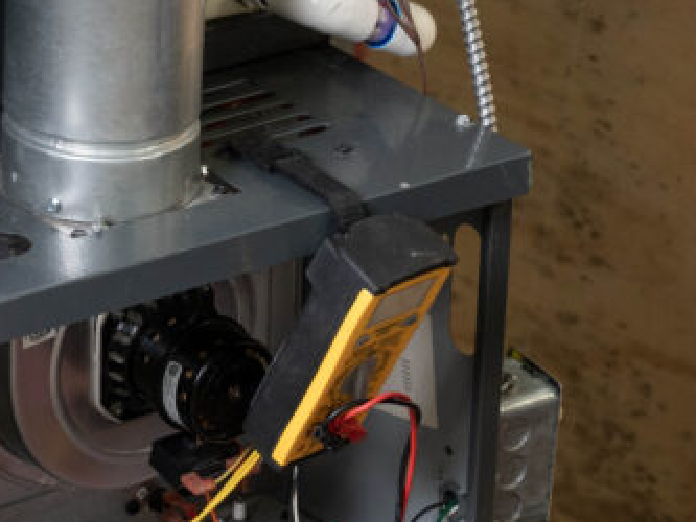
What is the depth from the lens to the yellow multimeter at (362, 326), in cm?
271.4
